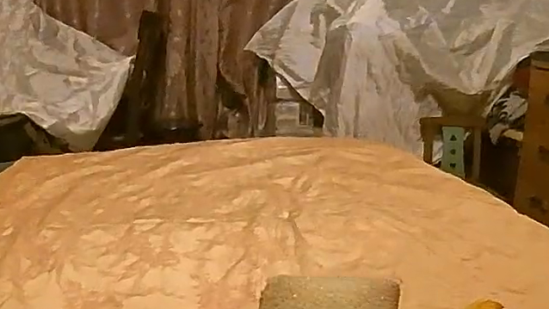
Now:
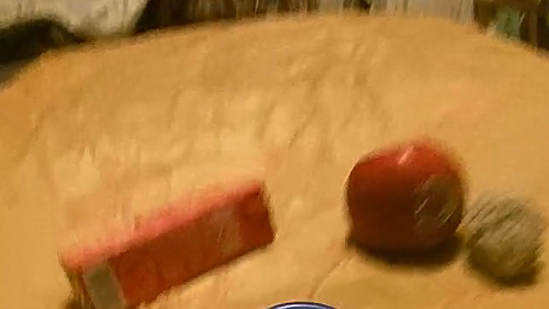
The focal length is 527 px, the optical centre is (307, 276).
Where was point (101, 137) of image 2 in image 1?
[66, 260]
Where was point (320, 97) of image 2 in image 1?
[254, 235]
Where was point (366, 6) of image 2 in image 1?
[319, 122]
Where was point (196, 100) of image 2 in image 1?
[149, 229]
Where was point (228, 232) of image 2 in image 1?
out of view
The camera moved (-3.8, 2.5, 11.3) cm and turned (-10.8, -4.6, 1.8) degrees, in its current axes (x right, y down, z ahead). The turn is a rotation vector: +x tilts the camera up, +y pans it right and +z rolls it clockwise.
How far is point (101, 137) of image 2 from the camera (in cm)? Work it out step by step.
Match in image 1: (66, 260)
Lens distortion: too large to triangulate
Depth by eye ≈ 59.5 cm
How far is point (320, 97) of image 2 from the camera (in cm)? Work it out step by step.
Match in image 1: (254, 235)
Lens distortion: too large to triangulate
Depth by eye ≈ 66.7 cm
